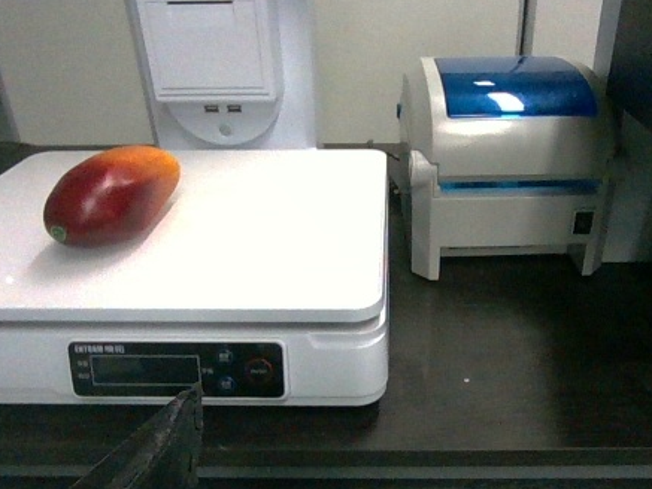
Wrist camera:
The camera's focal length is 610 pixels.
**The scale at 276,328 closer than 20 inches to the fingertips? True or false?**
true

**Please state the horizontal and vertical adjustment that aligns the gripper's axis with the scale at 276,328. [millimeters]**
left by 78 millimeters, then down by 141 millimeters

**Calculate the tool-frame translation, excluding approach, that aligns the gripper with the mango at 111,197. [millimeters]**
left by 192 millimeters, then down by 84 millimeters

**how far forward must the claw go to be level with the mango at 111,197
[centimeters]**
28.3 centimeters

